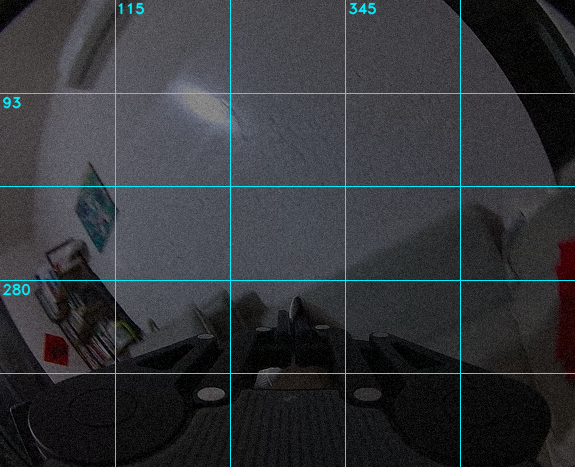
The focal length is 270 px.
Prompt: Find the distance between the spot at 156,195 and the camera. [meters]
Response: 1.11m

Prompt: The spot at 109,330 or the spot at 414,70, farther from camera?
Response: the spot at 109,330

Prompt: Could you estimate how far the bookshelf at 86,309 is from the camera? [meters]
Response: 1.65m

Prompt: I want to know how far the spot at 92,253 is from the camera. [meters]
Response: 1.51m

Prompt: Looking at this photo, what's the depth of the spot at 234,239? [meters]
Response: 1.05m

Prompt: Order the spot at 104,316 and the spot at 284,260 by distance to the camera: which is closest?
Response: the spot at 284,260

